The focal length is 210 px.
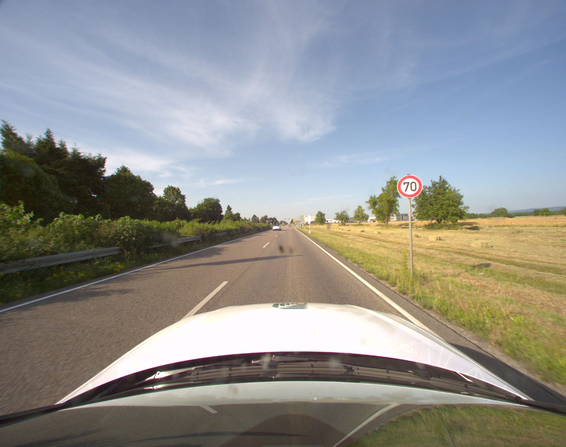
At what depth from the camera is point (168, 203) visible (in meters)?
44.5

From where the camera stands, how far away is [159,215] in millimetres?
42159

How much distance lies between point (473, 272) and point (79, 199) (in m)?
39.3

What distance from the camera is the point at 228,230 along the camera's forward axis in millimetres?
22275

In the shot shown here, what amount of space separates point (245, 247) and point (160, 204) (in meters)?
35.9

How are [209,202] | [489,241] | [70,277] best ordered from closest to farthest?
[70,277]
[489,241]
[209,202]

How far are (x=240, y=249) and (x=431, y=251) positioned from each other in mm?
11014

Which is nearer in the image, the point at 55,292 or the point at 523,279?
the point at 55,292

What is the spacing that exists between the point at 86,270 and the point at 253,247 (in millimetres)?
8500

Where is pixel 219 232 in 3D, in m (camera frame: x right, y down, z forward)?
(-5.79, 0.86, 19.48)

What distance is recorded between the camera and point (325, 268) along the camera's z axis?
7235 mm

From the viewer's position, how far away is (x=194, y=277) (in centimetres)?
631

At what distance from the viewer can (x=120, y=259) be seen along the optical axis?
8407mm

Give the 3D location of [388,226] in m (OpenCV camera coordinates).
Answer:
(20.65, 0.58, 40.96)

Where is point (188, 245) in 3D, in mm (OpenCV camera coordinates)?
(-5991, 1363, 13697)

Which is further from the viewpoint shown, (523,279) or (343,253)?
(343,253)

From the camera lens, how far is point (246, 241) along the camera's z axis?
19.3 meters

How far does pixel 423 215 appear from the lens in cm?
2935

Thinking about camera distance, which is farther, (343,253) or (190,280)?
(343,253)

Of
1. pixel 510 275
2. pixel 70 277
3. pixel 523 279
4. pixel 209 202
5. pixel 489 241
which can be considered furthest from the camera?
pixel 209 202

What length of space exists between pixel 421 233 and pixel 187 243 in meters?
26.7

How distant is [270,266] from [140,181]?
36.1 meters

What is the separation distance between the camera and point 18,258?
5262mm
